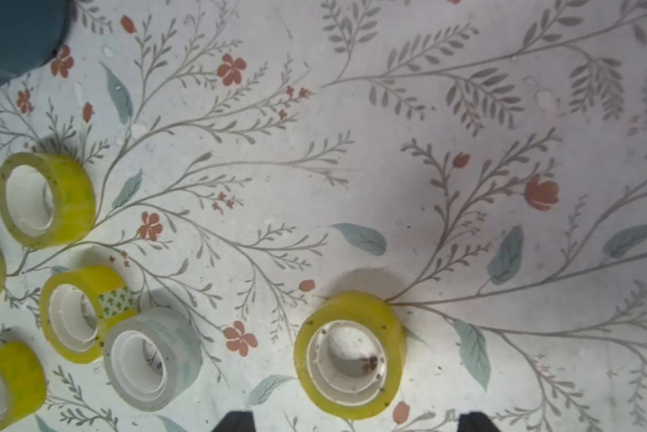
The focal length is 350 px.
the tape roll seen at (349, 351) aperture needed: 47 mm.
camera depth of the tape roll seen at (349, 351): 166 mm.
